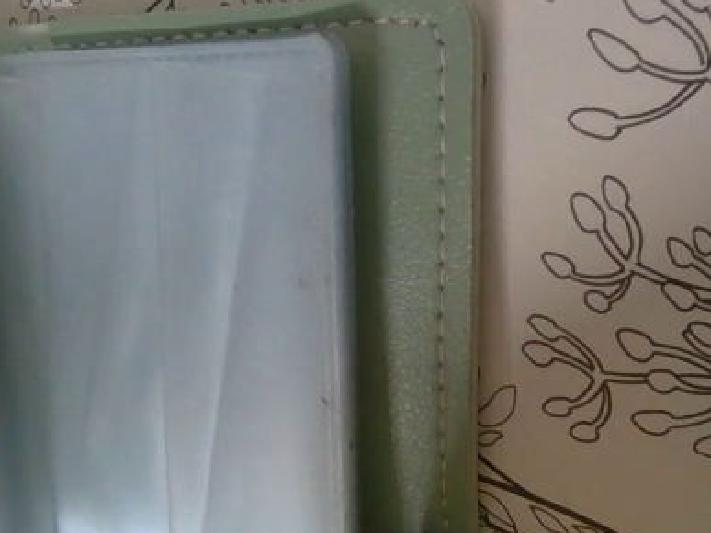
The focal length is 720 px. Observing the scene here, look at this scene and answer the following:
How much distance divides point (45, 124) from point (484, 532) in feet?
0.256

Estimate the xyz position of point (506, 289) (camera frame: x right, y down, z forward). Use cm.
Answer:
(1.7, 0.3, 8.2)

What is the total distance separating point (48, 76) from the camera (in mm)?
98

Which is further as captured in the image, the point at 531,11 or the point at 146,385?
the point at 146,385

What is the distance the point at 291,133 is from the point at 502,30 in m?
0.025

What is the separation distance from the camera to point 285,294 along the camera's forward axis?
0.085m

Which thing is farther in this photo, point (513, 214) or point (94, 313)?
point (94, 313)

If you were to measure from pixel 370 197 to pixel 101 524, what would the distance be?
0.064m

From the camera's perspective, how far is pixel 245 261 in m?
0.086

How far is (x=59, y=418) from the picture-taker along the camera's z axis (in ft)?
0.351

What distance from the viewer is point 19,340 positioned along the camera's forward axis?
0.108 meters

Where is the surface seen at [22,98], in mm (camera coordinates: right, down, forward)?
(-44, -22, 101)

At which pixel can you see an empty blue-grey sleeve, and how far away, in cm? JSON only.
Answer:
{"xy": [162, 326], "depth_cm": 9.4}

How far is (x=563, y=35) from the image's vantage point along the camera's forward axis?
0.074m

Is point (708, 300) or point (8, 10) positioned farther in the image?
point (8, 10)

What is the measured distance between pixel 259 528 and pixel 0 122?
0.065 metres

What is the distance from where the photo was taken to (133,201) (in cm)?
9.3

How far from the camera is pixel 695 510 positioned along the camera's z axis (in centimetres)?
7.6
